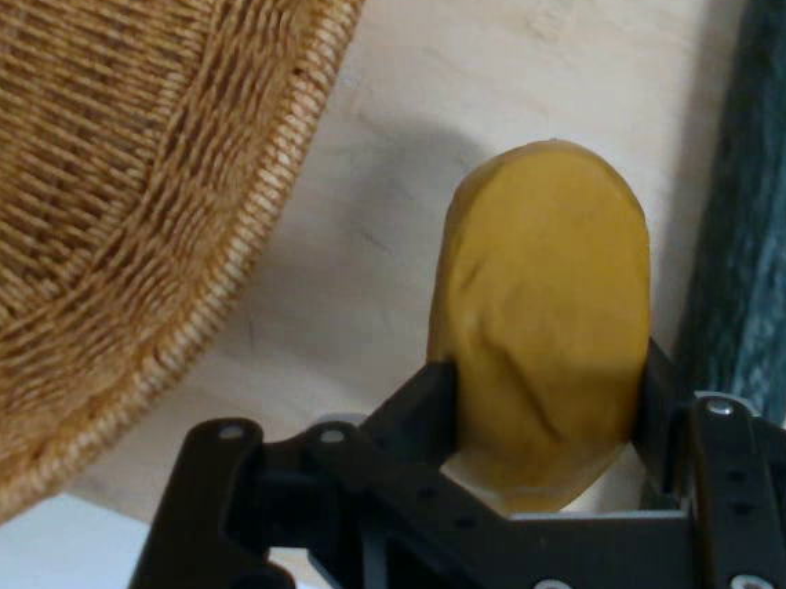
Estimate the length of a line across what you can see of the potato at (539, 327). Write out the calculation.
Physical span ~ 4.7 cm
Opposite edges: (429, 327), (648, 327)
Span in the image = 648 - 429 = 219 px
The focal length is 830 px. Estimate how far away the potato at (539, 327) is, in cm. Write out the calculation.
Depth = focal length * physical span / span in the image = 830 * 4.7 / 219 = 17.8 cm
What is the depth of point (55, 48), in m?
0.250
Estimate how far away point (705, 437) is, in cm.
13.2
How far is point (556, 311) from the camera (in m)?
0.174
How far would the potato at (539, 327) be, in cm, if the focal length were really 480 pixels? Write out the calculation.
Depth = focal length * physical span / span in the image = 480 * 4.7 / 219 = 10.3 cm
